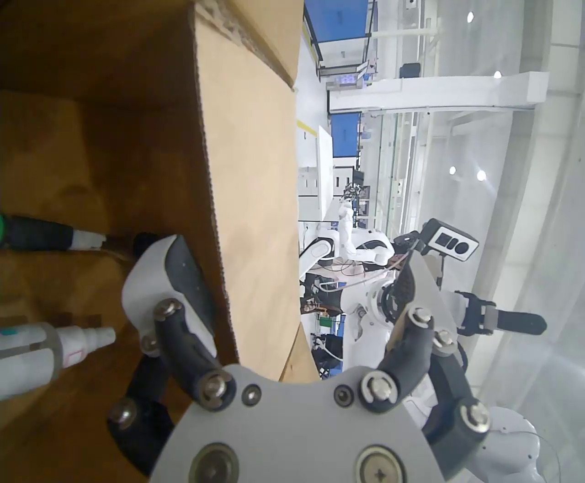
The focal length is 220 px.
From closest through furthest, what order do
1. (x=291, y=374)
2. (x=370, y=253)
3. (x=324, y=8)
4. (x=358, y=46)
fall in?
(x=291, y=374), (x=370, y=253), (x=324, y=8), (x=358, y=46)

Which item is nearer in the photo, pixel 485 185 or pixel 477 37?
pixel 477 37

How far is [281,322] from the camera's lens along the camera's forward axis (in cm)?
18.5

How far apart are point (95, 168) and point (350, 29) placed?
4968mm

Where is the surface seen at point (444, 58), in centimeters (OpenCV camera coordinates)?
(392.8, -495.7, 550.6)

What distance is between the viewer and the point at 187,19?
77mm

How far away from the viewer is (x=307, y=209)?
309.0cm

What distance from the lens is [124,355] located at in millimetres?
195

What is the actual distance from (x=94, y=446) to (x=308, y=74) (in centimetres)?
499.3

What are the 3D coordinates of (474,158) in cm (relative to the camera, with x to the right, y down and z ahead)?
(531.5, -249.9, 637.9)

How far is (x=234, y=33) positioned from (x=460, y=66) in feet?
27.29

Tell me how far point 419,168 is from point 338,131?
9.960ft

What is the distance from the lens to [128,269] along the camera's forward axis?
7.76 inches

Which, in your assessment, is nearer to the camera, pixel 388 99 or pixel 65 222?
pixel 65 222

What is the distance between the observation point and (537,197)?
5309mm

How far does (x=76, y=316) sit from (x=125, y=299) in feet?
0.48

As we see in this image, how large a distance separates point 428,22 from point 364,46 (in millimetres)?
3239

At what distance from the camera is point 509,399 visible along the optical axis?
535.0cm

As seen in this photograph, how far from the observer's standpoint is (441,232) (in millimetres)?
285

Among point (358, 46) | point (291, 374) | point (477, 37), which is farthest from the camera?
point (477, 37)

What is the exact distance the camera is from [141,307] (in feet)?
0.24

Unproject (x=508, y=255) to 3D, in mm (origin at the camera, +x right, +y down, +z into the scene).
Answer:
(5751, 409, 5693)

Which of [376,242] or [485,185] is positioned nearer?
[376,242]
